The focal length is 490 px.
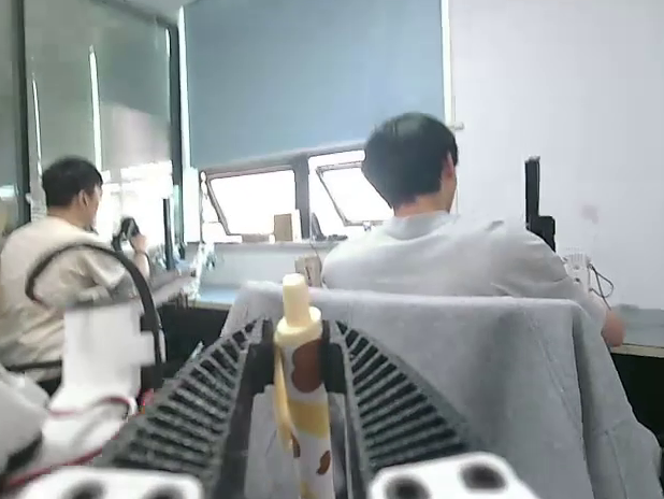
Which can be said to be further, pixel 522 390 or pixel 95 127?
pixel 95 127

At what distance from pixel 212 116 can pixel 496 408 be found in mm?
2888

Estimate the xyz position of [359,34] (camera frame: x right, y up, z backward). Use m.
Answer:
(0.133, 1.045, -2.380)

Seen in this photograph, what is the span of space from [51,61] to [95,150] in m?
0.540

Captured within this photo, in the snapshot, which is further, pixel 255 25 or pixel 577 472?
pixel 255 25

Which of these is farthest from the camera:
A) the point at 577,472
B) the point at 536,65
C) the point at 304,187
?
the point at 304,187

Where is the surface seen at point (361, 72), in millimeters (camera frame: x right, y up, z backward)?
(144, 863, -2381)

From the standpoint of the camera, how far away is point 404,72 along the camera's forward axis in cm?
223.5

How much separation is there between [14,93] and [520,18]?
2.620 meters

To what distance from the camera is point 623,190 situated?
1712 millimetres

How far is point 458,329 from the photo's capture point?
0.538 metres

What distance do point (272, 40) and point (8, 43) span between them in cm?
146.0

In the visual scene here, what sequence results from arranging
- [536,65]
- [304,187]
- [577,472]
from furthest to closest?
[304,187]
[536,65]
[577,472]

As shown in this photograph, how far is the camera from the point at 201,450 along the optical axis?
86 millimetres

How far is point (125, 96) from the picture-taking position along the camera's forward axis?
3110 mm

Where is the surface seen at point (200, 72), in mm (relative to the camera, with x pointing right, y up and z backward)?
(-843, 1133, -3122)

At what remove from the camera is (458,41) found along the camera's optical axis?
2066 mm

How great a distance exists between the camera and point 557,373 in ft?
1.640

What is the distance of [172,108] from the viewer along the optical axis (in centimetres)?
331.5

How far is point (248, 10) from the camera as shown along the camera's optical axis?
2.847 metres

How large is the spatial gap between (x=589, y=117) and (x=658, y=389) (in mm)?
977

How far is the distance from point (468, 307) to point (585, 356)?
0.399 feet

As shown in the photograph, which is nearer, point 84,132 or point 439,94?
point 439,94
